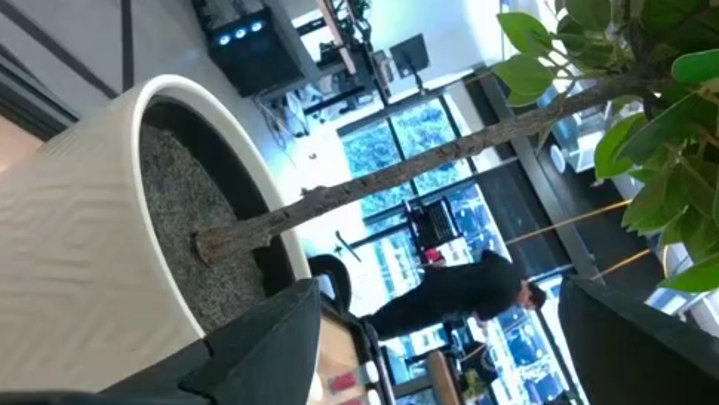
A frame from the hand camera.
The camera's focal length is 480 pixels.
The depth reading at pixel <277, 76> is 3.5 m.
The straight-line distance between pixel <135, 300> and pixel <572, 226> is 4.3 m.
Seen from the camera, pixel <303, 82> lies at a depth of 3.6 m.
